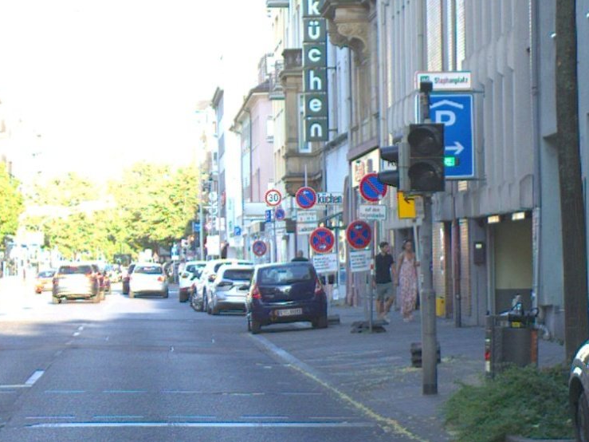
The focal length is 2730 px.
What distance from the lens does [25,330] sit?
4595 cm

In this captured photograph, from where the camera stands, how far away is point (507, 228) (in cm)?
5461

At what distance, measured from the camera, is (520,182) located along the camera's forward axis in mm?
49350

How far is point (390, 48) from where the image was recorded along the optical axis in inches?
3002

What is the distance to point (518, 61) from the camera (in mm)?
49454

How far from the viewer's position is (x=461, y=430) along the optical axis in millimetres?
23695
